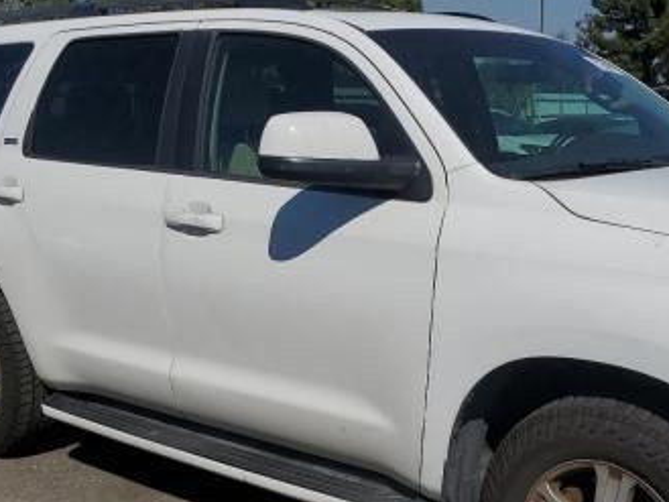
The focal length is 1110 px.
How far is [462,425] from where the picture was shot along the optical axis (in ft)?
10.5

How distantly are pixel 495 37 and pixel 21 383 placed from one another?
2419 mm

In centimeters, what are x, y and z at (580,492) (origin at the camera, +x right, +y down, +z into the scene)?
(69, 68, 303)

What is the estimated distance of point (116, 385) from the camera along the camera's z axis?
435 centimetres

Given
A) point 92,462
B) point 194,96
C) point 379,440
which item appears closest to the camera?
point 379,440

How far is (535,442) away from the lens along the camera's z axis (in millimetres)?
3005

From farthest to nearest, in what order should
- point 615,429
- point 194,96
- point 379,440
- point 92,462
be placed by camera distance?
point 92,462 → point 194,96 → point 379,440 → point 615,429

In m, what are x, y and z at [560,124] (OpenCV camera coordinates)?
(0.75, -0.42, 3.71)

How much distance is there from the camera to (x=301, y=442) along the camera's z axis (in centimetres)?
366

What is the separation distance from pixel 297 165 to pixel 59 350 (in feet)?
5.86

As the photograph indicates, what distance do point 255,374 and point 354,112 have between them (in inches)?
36.5

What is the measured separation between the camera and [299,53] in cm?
388

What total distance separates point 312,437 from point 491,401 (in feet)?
2.23

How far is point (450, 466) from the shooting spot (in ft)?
10.5

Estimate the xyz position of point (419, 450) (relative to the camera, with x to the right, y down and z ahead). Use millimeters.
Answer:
(254, 595, 3293)

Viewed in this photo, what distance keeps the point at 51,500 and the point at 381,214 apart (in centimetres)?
218

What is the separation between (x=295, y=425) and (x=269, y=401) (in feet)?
0.43

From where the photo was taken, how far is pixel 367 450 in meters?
3.45

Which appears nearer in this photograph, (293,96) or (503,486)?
(503,486)

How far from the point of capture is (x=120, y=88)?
173 inches

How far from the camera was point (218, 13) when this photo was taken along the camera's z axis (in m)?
4.15

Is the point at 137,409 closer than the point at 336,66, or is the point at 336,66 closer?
the point at 336,66

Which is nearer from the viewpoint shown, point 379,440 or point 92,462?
point 379,440
